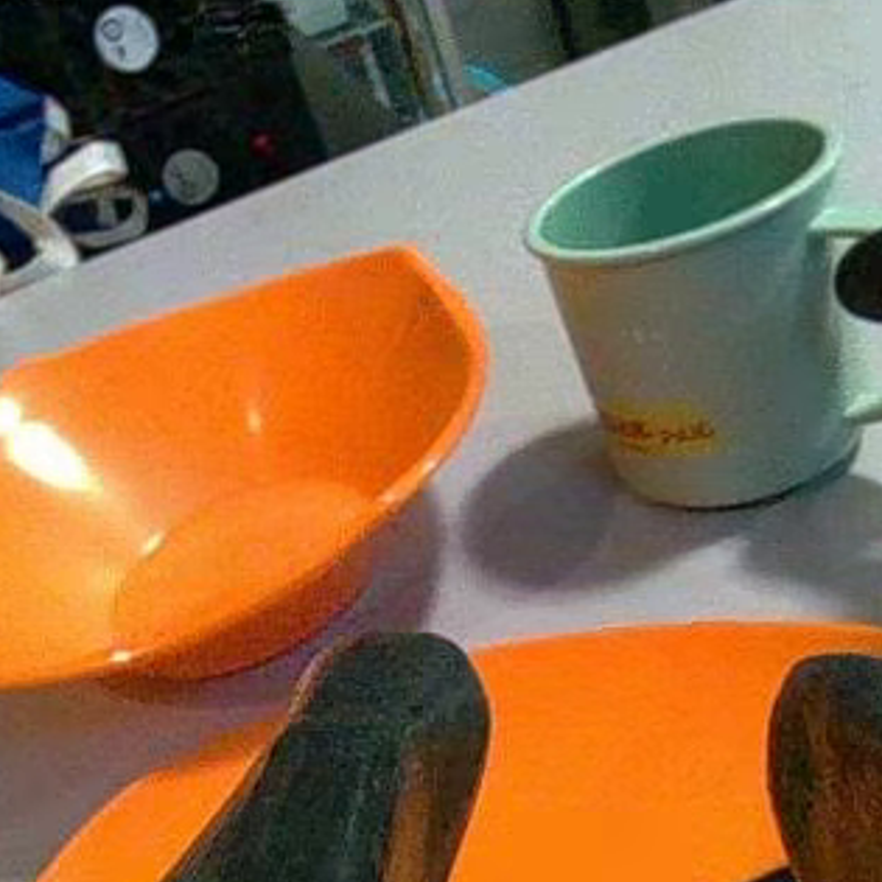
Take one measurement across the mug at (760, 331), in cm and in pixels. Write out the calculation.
Real size ≈ 10.2 cm
Edge pixels: (683, 135), (817, 476)
Size in pixels = √((817 − 683)² + (476 − 135)²) = 366 px
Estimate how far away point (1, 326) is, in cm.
60.4
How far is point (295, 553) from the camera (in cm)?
35.0
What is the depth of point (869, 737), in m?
0.082
